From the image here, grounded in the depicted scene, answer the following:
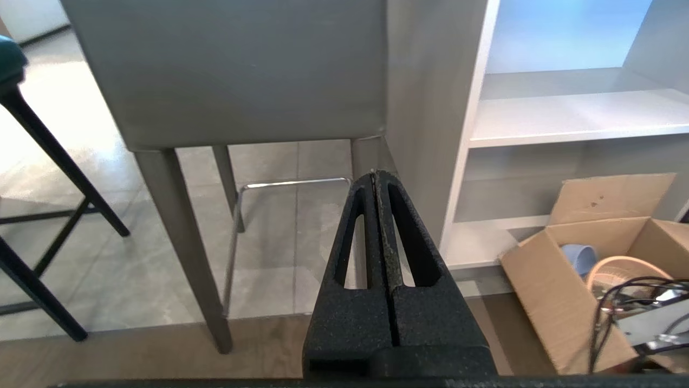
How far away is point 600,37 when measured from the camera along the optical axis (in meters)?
0.880

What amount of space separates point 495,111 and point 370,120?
0.366 metres

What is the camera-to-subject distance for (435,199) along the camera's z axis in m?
0.818

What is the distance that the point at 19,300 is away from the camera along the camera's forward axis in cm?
95.3

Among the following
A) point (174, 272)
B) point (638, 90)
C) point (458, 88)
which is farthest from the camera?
point (174, 272)

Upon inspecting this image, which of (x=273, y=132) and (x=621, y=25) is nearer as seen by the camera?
(x=273, y=132)

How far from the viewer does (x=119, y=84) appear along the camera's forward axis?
0.450m

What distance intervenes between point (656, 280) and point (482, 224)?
37.3cm

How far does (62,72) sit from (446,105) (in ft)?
9.577

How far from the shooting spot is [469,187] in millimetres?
1093

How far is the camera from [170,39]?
0.422m

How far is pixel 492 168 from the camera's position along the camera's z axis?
1.119m

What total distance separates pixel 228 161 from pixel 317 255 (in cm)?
37.5

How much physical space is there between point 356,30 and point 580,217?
2.244 ft

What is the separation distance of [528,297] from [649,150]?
1.711 ft

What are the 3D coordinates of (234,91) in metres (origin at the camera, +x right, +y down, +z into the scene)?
(-0.145, -0.137, 0.465)

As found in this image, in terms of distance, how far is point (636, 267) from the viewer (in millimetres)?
744

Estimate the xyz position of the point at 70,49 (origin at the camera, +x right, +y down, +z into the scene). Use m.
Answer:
(-2.299, -1.213, 2.938)

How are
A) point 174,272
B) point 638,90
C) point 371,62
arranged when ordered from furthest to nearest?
point 174,272, point 638,90, point 371,62

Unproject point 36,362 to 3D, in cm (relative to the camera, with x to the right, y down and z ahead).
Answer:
(-71.7, 39.4, 81.6)

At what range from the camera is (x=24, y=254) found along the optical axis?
3.547 ft

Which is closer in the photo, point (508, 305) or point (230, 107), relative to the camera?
point (230, 107)

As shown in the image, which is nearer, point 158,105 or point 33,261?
point 158,105
